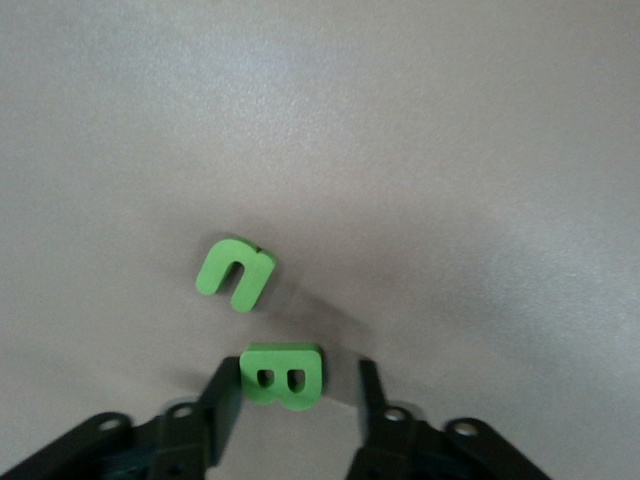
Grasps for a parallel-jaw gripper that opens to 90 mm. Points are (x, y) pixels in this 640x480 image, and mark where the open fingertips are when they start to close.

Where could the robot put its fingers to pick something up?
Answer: [[280, 315], [282, 423]]

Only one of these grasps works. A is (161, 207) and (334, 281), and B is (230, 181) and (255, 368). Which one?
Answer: A

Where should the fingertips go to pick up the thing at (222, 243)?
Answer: [[183, 242], [292, 298]]

